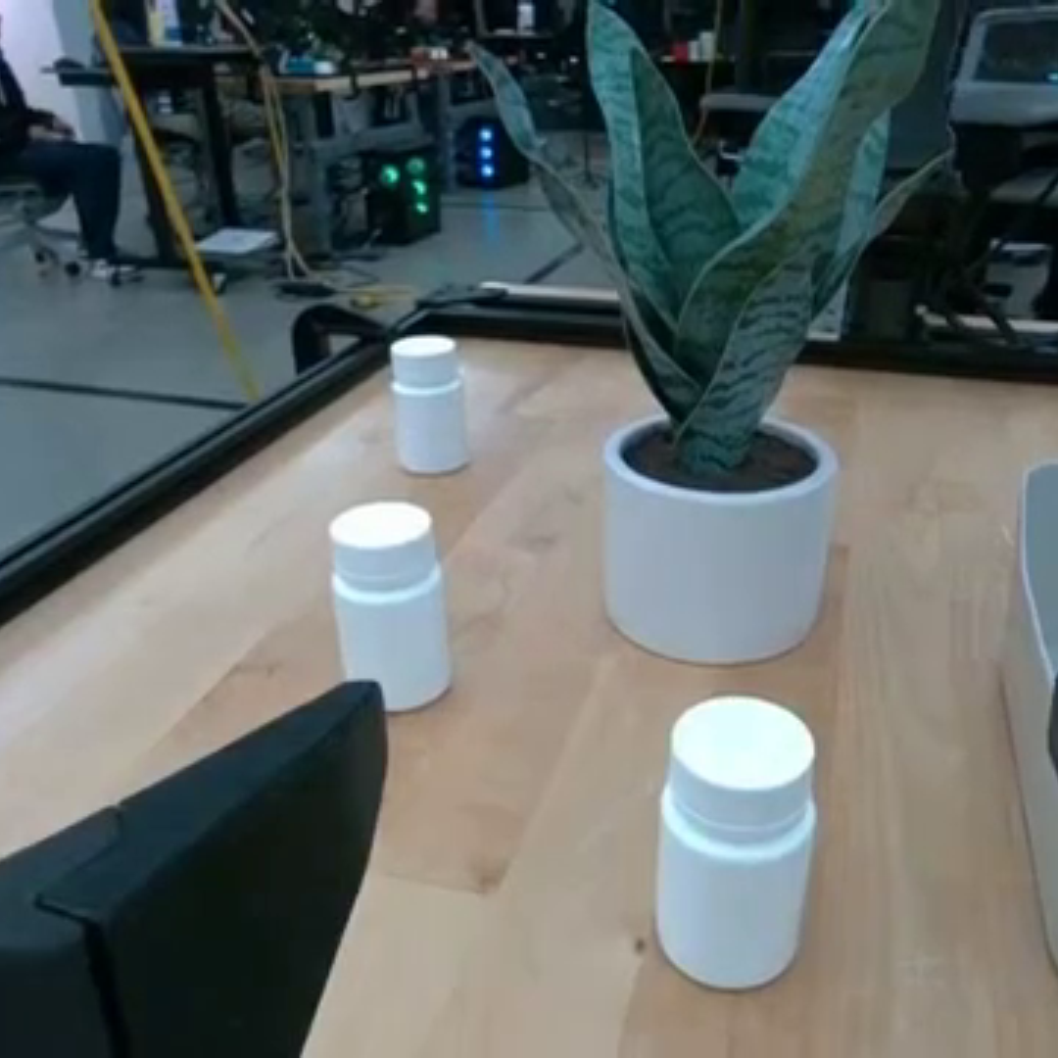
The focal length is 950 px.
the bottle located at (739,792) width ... 38 millimetres.
